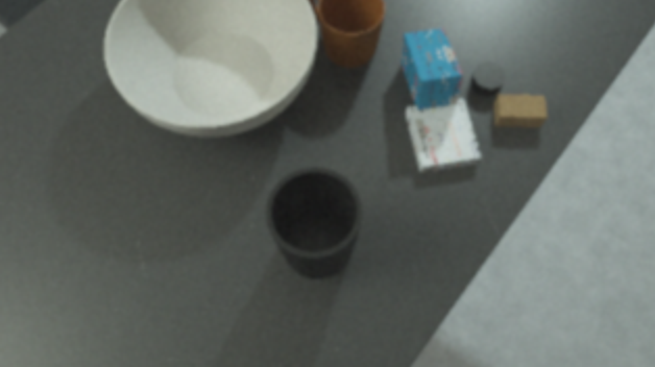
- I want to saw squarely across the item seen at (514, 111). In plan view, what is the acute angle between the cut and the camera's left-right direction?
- 85 deg
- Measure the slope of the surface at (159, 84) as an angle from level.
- 33 deg
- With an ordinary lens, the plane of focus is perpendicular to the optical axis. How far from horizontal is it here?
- 24 deg
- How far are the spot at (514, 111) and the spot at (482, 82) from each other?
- 5.2 centimeters
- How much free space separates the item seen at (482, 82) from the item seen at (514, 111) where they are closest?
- 1.1 centimeters
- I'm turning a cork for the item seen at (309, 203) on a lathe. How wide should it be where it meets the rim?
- 7.7 centimeters
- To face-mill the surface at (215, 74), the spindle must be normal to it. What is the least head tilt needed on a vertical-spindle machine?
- 0 deg
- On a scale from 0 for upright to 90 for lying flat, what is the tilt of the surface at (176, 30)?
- 55 deg
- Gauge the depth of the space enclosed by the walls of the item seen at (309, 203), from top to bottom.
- 9.5 centimeters
